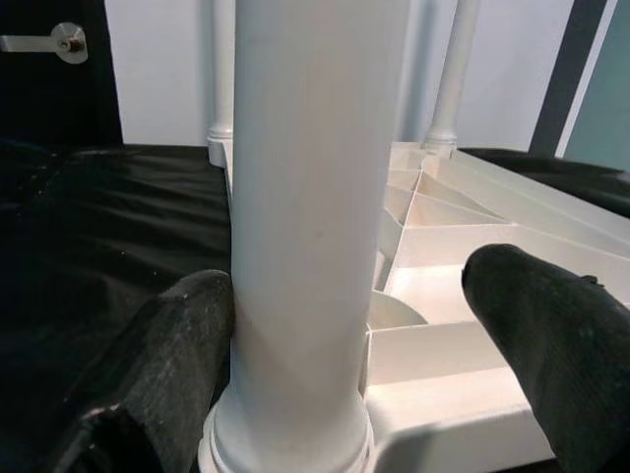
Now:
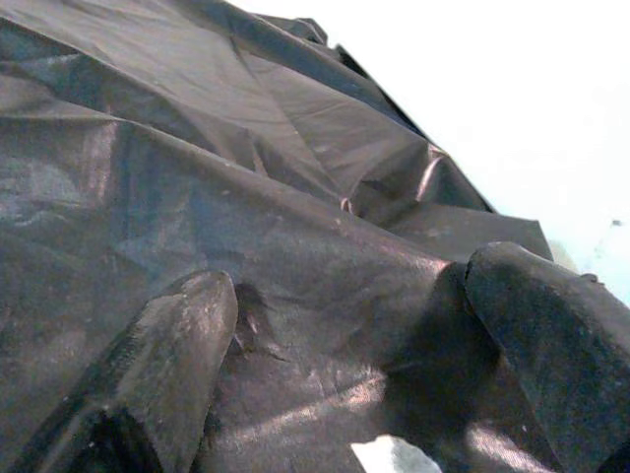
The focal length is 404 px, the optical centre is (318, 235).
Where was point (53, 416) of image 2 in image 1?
on the gripper
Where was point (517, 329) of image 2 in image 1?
on the gripper
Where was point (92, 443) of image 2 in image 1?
on the gripper
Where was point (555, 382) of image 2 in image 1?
on the gripper
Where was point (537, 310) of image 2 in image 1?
on the gripper
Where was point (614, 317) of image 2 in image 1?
on the gripper
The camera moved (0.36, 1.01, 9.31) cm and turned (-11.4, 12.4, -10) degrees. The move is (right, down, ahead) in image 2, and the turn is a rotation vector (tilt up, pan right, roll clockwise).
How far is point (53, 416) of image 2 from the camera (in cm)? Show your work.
Match in image 1: it moves with the camera, so can't triangulate
Depth by eye: about 5.8 cm
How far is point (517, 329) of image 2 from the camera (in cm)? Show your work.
Match in image 1: it moves with the camera, so can't triangulate
Depth by eye: about 8.8 cm
